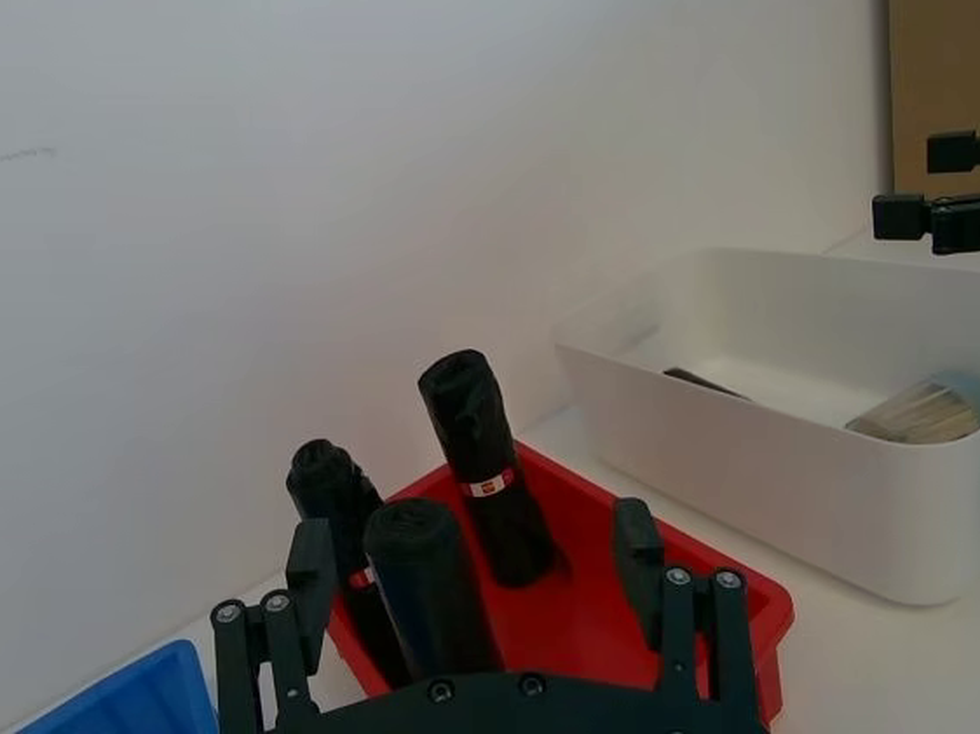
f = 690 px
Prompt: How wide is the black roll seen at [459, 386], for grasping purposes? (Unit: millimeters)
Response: That'd be about 39 millimeters.

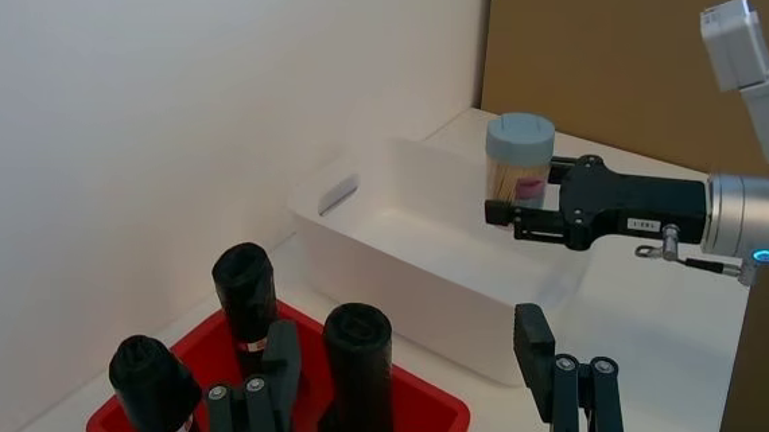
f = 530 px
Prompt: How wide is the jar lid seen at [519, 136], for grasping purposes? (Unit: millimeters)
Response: That'd be about 49 millimeters.

